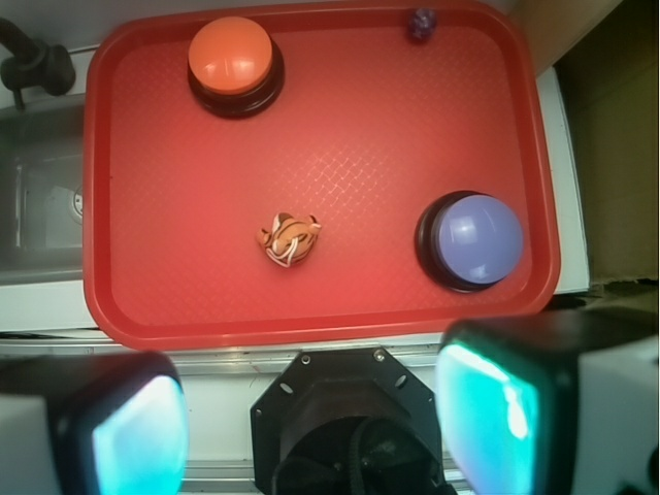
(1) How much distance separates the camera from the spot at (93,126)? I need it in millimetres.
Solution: 298 mm
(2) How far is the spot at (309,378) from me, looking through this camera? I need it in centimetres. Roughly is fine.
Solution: 28 cm
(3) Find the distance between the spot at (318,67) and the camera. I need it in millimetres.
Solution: 316 mm
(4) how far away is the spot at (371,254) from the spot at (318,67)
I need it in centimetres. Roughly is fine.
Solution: 18 cm
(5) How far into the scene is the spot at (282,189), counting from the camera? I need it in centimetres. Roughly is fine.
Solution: 31 cm
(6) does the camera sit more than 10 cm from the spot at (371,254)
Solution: Yes
